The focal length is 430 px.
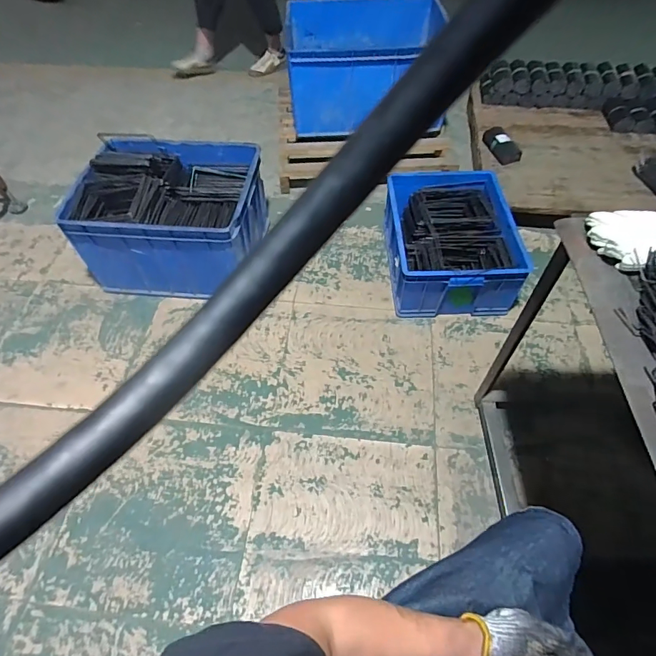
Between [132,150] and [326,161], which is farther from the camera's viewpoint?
[326,161]

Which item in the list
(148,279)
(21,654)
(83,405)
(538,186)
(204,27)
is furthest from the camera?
(204,27)

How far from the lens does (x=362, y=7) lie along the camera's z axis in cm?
198.6

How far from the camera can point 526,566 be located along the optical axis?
0.538m

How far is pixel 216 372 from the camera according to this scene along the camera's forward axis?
4.640 ft

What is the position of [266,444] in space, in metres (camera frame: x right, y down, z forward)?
(-0.180, 0.340, 1.256)

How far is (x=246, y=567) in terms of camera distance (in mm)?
1074

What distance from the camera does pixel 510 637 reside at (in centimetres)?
42.0

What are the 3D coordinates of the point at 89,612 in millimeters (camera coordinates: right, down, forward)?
(-563, 672, 1018)

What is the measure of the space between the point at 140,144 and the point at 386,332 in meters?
1.047

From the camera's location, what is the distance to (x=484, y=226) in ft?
5.113

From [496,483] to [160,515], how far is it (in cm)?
89.7

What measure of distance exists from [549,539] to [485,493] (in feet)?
1.912

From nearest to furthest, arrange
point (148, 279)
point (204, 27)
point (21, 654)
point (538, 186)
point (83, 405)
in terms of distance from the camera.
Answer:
point (21, 654) < point (83, 405) < point (148, 279) < point (538, 186) < point (204, 27)

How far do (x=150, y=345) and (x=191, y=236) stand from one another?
0.405 m

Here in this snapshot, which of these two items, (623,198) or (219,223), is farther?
(623,198)

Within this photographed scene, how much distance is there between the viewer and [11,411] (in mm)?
1331

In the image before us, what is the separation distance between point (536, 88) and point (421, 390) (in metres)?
1.644

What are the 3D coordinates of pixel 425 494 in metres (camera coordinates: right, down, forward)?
(0.264, 0.449, 1.166)

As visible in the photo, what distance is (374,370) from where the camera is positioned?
4.573ft

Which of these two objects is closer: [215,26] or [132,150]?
[132,150]

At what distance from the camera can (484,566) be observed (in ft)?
1.721

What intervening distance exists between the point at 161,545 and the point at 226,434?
12.73 inches
